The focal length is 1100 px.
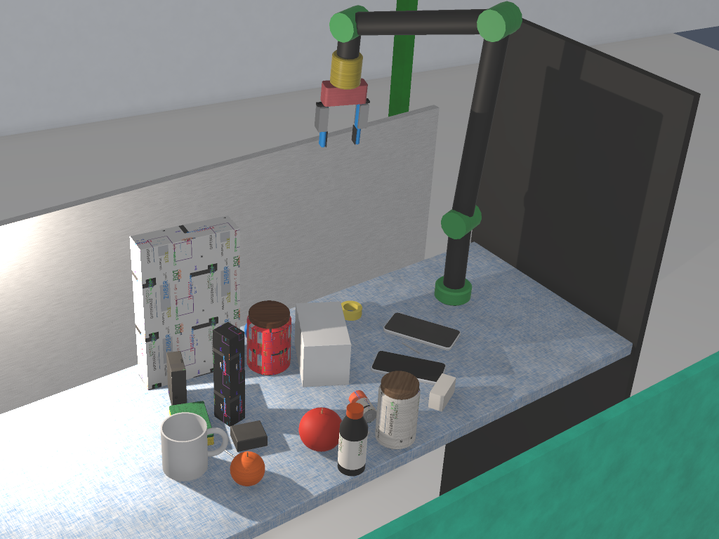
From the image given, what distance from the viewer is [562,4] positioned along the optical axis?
619.1 cm

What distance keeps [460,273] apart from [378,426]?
52.1 cm

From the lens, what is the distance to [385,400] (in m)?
1.966

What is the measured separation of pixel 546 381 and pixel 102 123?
3.481 metres

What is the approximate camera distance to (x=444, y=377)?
7.068 ft

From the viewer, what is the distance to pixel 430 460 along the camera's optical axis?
3.302 m

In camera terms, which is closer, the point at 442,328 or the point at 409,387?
the point at 409,387

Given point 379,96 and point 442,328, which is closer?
point 442,328

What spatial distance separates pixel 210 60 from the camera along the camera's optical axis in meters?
5.325

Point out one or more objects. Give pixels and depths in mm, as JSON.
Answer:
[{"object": "phone", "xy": [409, 364], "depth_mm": 2230}, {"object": "box", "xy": [322, 344], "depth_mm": 2118}]

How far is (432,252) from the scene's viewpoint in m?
4.340

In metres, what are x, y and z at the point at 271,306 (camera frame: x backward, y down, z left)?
(-2.168, 0.073, 0.174)

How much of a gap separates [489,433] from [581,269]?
63.2cm

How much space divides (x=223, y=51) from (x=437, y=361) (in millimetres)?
3418

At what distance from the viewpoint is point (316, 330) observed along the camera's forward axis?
7.077ft

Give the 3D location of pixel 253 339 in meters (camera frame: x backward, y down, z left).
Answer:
(-2.146, 0.136, 0.206)

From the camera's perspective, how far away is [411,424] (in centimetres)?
199.3

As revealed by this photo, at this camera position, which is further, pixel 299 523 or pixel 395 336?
pixel 299 523
